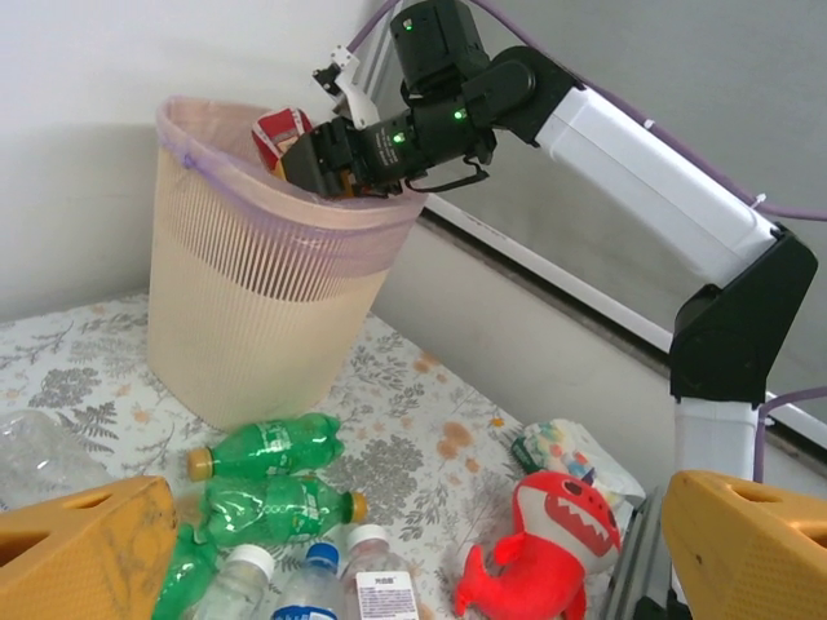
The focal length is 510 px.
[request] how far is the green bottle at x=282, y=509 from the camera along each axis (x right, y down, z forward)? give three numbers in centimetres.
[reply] [-11.3, 18.0, 45.8]
